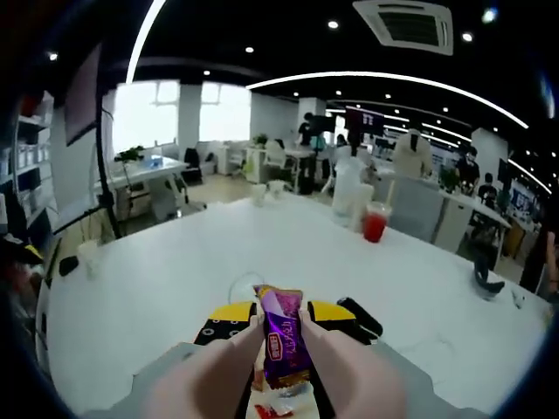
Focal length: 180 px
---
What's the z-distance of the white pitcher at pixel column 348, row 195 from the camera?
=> 65.3 centimetres.
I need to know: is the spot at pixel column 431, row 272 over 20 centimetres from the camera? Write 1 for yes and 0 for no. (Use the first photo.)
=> 1
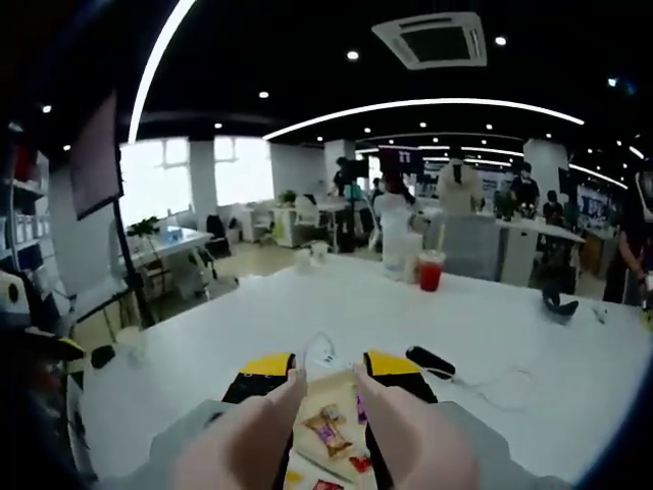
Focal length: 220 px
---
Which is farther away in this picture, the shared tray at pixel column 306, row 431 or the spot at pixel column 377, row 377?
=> The shared tray at pixel column 306, row 431.
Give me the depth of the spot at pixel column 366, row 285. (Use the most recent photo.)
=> 74.4 centimetres.
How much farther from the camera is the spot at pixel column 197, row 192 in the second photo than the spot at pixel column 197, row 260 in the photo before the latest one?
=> 357.1 centimetres.
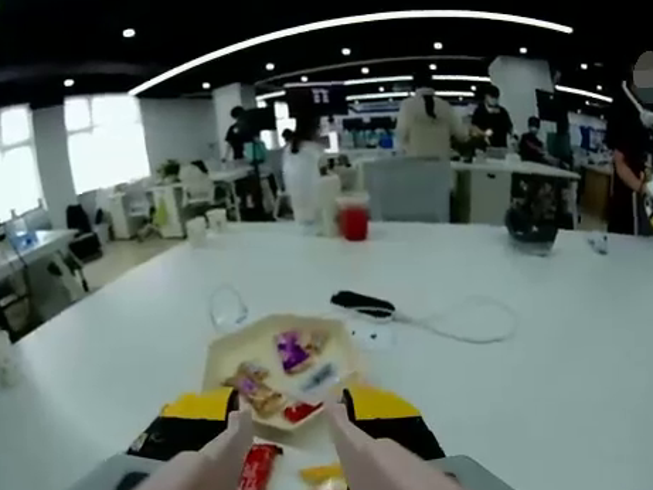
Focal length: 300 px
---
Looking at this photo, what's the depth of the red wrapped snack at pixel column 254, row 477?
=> 21.0 centimetres.
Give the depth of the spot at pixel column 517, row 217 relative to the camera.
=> 71.1 centimetres.
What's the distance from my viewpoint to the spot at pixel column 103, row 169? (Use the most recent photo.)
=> 401.9 centimetres.
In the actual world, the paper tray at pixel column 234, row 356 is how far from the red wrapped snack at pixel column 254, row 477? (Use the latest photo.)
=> 20.5 centimetres.
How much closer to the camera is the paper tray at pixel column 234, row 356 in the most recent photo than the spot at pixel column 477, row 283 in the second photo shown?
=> 28.2 centimetres.
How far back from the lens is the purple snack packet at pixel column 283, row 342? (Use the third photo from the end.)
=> 8.7 centimetres.
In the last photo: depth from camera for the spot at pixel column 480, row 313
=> 45.1 centimetres.
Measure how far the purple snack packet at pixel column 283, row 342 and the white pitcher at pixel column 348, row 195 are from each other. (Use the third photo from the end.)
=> 63.4 centimetres.
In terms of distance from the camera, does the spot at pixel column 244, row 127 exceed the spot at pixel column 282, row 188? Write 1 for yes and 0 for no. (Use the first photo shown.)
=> 1
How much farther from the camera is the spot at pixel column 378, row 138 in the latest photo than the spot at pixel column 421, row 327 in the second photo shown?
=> 533.6 centimetres.
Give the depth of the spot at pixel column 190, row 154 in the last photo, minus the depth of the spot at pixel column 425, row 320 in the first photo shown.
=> 556.6 centimetres.
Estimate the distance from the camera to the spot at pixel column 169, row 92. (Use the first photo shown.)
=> 315.0 centimetres.
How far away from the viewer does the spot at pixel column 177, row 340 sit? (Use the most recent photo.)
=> 44.2 centimetres.
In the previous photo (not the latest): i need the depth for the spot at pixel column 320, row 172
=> 672.5 centimetres.
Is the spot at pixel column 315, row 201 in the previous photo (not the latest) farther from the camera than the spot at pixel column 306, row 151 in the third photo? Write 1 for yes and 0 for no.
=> 1
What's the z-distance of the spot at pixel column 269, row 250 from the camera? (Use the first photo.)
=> 51.9 centimetres.
